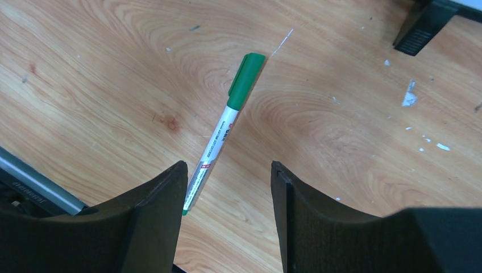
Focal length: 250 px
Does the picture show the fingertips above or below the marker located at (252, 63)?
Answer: below
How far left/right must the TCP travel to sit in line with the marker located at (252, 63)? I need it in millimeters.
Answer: right: 15 millimeters
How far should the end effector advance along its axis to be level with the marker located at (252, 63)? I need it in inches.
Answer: 2.5 inches
